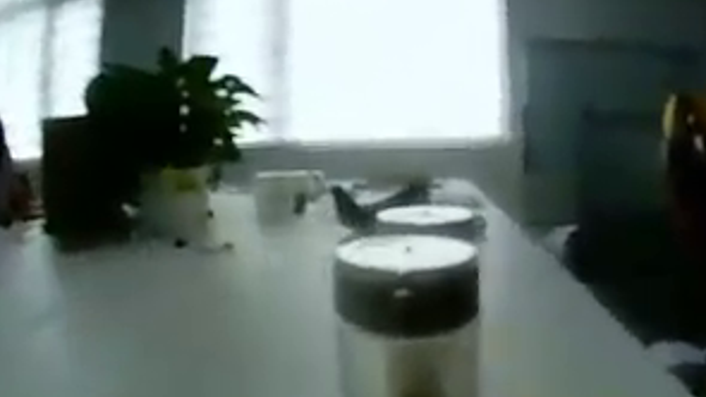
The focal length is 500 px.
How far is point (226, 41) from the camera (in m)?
2.559
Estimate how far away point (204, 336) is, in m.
0.405
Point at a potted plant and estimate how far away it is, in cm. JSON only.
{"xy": [171, 118], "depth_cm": 88.0}
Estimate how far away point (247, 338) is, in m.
0.403
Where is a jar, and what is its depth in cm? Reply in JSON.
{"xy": [405, 290], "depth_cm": 16.6}
